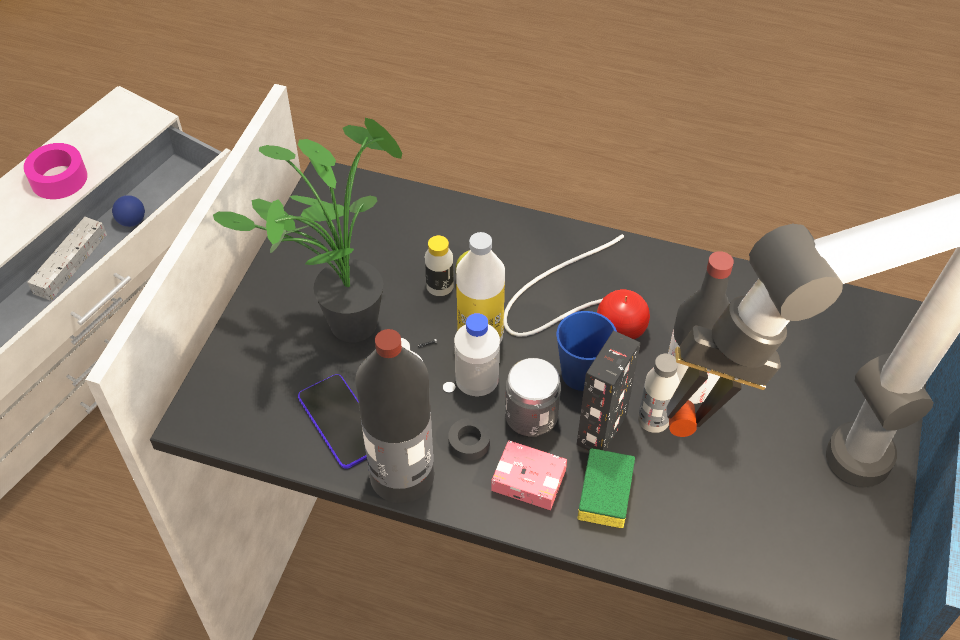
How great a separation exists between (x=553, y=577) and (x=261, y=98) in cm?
170.9

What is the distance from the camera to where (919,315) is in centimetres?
133.4

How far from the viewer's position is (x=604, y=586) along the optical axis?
245.8 centimetres

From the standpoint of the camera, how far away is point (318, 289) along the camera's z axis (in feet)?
5.411

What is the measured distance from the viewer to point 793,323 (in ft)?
5.666

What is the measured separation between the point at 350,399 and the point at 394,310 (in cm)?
17.5

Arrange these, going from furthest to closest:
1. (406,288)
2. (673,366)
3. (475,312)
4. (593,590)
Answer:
(593,590), (406,288), (475,312), (673,366)

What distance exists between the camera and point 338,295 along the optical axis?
1.643m

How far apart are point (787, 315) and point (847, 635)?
0.505 meters

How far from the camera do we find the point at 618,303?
5.446 feet

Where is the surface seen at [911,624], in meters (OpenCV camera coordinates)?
(0.521, 0.367, 1.389)

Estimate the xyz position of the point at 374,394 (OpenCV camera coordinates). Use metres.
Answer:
(-0.124, 0.088, 1.354)

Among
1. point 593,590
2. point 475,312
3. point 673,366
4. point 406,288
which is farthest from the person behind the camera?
point 593,590

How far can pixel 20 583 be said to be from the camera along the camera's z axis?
2.460m

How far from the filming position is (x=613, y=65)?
3.474 metres

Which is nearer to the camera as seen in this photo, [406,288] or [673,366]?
[673,366]

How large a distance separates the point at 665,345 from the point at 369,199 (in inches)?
19.21

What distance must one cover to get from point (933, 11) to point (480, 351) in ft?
8.885

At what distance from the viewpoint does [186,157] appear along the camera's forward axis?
258.1 centimetres

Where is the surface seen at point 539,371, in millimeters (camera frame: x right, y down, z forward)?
(80, 70, 1558)

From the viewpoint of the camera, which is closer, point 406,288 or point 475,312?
point 475,312

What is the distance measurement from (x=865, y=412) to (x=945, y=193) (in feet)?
6.259
